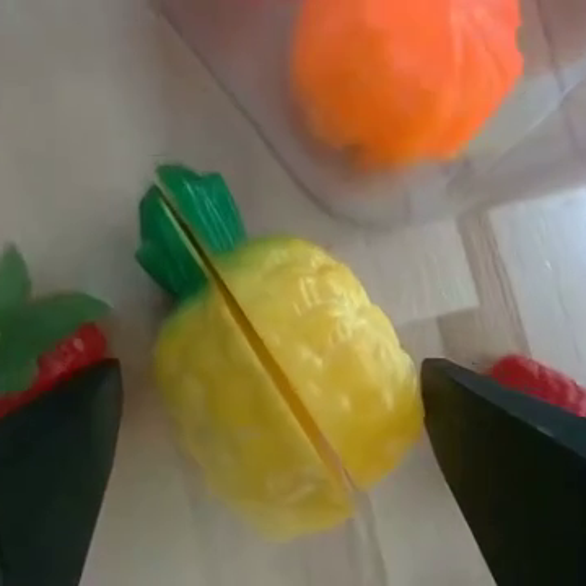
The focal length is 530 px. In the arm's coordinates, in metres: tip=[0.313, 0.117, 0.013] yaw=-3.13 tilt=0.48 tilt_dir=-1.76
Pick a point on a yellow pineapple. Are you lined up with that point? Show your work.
Yellow pineapple: at (277, 391)
Where the gripper would land: (287, 381)
Offset right in the image ≈ -0.005 m
Offset up in the image ≈ -0.001 m
Image right, in the arm's axes = (cos(yaw), sin(yaw)) = (cos(-3.13), sin(-3.13)) = (-1.000, -0.012)
Image up, in the arm's axes = (-sin(yaw), cos(yaw)) = (0.012, -1.000)
Move = offset right · image right + offset up · image up = -0.005 · (-1.000, -0.012) + (-0.001) · (0.012, -1.000) = (0.005, 0.001) m
Target = tip + move = (0.313, 0.117) + (0.005, 0.001) = (0.318, 0.118) m
Length of the move = √(0.005² + 0.001²) = 0.005 m
Lined up (within 0.02 m)? 0.005 < 0.02, so yes
